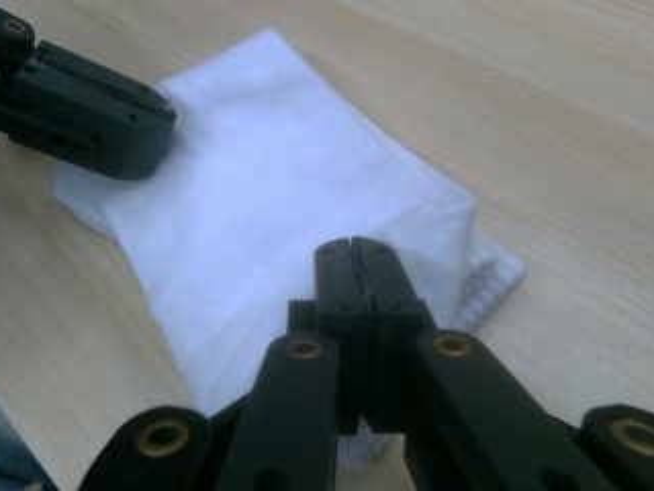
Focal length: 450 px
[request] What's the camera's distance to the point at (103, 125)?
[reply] It's about 123mm away.
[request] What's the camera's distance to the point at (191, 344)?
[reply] It's about 110mm away.
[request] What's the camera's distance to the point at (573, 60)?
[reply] It's about 146mm away.
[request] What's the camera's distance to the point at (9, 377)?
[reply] It's about 149mm away.
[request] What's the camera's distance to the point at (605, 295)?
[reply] It's about 123mm away.
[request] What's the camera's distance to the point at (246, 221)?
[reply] It's about 120mm away.
